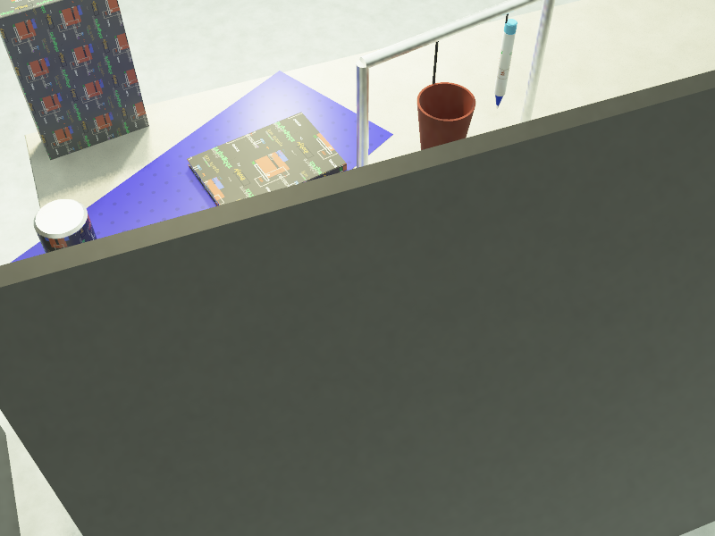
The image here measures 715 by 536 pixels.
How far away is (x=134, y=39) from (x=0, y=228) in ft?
3.037

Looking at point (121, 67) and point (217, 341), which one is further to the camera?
point (121, 67)

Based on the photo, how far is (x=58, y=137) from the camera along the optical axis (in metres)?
1.402

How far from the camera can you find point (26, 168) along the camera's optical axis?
266.2cm

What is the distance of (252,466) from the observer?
935 mm

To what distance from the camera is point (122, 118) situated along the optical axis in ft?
4.723

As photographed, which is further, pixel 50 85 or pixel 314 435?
pixel 50 85

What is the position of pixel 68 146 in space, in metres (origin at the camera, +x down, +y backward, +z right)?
(-0.202, -1.424, -0.478)

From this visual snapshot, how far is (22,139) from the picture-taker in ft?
8.997

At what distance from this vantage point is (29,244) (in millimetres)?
2470

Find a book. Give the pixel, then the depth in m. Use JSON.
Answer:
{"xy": [266, 161], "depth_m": 1.403}

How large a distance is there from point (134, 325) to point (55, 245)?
567 mm

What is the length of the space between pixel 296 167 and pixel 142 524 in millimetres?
648

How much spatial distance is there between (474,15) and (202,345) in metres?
0.580

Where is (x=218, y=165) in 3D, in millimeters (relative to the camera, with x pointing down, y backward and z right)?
(-166, -1397, -225)

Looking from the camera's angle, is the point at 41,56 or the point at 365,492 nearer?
the point at 365,492

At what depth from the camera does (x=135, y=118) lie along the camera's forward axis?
1452mm

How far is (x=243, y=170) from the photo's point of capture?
139.1 cm
